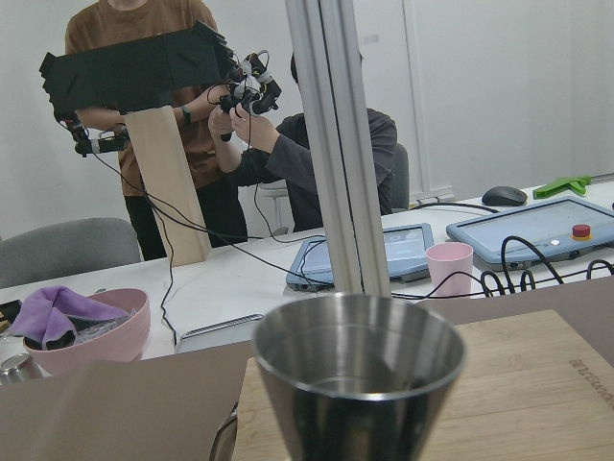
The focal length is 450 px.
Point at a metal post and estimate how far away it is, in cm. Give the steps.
Position in the image: (335, 144)
Endpoints: (312, 152), (373, 141)
Span in the image = √((373 - 312)² + (152 - 141)²) = 62 px
True span ≈ 6.2 cm
Depth = focal length · true span / span in the image = 450 · 6.2 / 62 = 45.0 cm
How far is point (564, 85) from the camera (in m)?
2.28
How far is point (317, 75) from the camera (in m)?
0.43
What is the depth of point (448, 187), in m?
2.46
